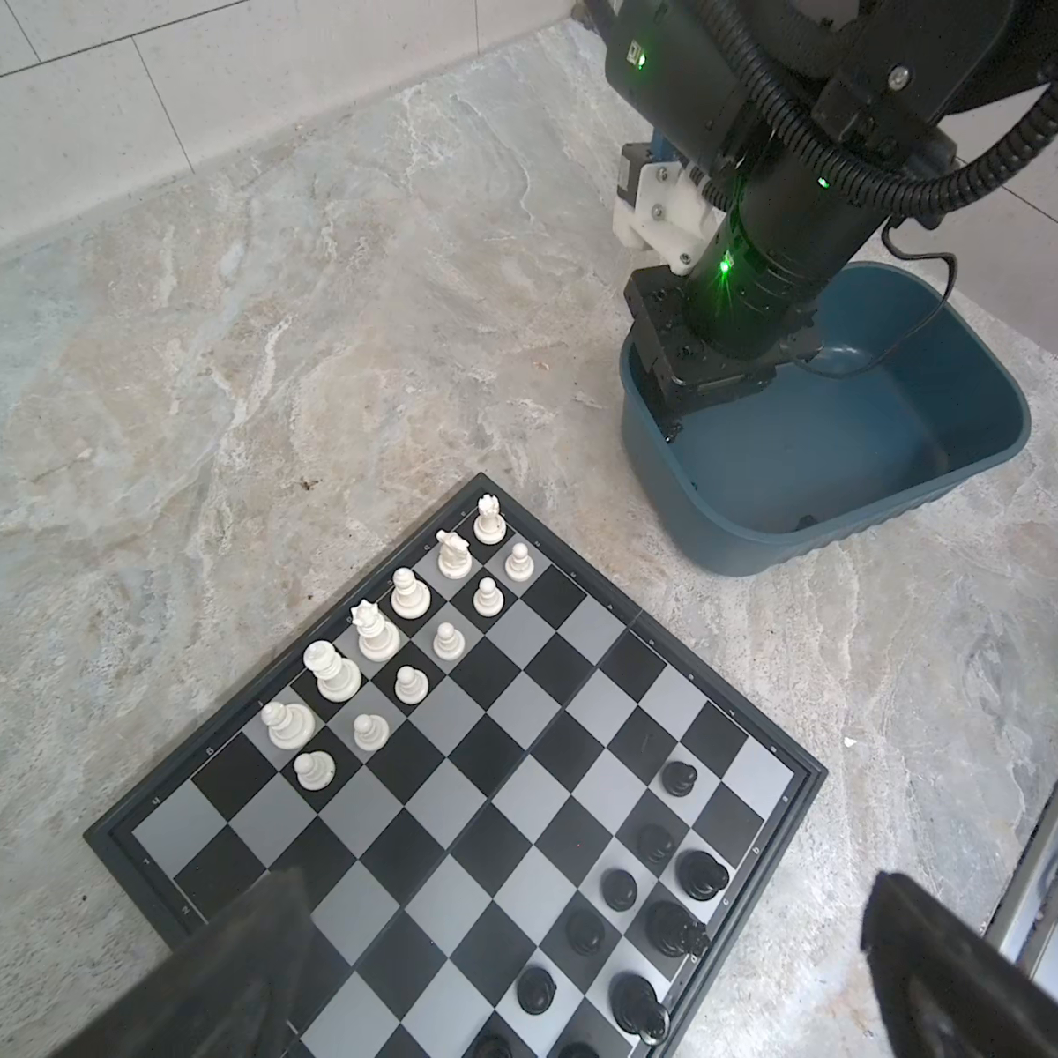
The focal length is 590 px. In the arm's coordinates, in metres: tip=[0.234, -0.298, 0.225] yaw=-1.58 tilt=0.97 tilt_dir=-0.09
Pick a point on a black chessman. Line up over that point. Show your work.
Black chessman: pixel (704, 875)
Where the gripper would land: (528, 907)
Offset right in the picture ~ 0.081 m
Offset up in the picture ~ 0.011 m
Picture right, in the arm's axes = (cos(yaw), sin(yaw)) = (cos(-1.58), sin(-1.58)) = (-0.009, -1.000)
Picture up, in the arm's axes = (-sin(yaw), cos(yaw)) = (1.000, -0.009)
Move = offset right * picture right + offset up * picture up = 0.081 * (-0.009, -1.000) + 0.011 * (1.000, -0.009) = (0.010, -0.081) m
Target = tip + move = (0.234, -0.298) + (0.010, -0.081) = (0.244, -0.379) m
Length of the move = sqrt(0.010**2 + (-0.081)**2) = 0.082 m
Lined up before moving (within 0.02 m)? 0.082 >= 0.02, so no
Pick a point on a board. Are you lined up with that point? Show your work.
Board: pixel (463, 835)
Where the gripper would land: (528, 907)
Offset right in the picture ~ -0.031 m
Offset up in the picture ~ 0.028 m
Picture right, in the arm's axes = (cos(yaw), sin(yaw)) = (cos(-1.58), sin(-1.58)) = (-0.009, -1.000)
Picture up, in the arm's axes = (-sin(yaw), cos(yaw)) = (1.000, -0.009)
Move = offset right * picture right + offset up * picture up = -0.031 * (-0.009, -1.000) + 0.028 * (1.000, -0.009) = (0.028, 0.031) m
Target = tip + move = (0.234, -0.298) + (0.028, 0.031) = (0.262, -0.267) m
Length of the move = sqrt(0.028**2 + 0.031**2) = 0.042 m
Lined up (within 0.02 m)? 0.042 >= 0.02, so no
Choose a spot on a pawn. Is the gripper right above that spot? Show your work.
Pawn: pixel (486, 600)
Where the gripper would land: (528, 907)
Offset right in the picture ~ -0.028 m
Offset up in the picture ~ 0.136 m
Picture right, in the arm's axes = (cos(yaw), sin(yaw)) = (cos(-1.58), sin(-1.58)) = (-0.009, -1.000)
Picture up, in the arm's axes = (-sin(yaw), cos(yaw)) = (1.000, -0.009)
Move = offset right * picture right + offset up * picture up = -0.028 * (-0.009, -1.000) + 0.136 * (1.000, -0.009) = (0.136, 0.027) m
Target = tip + move = (0.234, -0.298) + (0.136, 0.027) = (0.370, -0.271) m
Length of the move = sqrt(0.136**2 + 0.027**2) = 0.139 m
Lined up (within 0.02 m)? 0.139 >= 0.02, so no
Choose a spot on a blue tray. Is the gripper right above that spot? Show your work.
Blue tray: pixel (786, 468)
Where the gripper would land: (528, 907)
Offset right in the picture ~ 0.171 m
Offset up in the picture ~ 0.249 m
Picture right, in the arm's axes = (cos(yaw), sin(yaw)) = (cos(-1.58), sin(-1.58)) = (-0.009, -1.000)
Picture up, in the arm's axes = (-sin(yaw), cos(yaw)) = (1.000, -0.009)
Move = offset right * picture right + offset up * picture up = 0.171 * (-0.009, -1.000) + 0.249 * (1.000, -0.009) = (0.247, -0.173) m
Target = tip + move = (0.234, -0.298) + (0.247, -0.173) = (0.481, -0.471) m
Length of the move = sqrt(0.247**2 + (-0.173)**2) = 0.302 m
Lined up (within 0.02 m)? 0.302 >= 0.02, so no
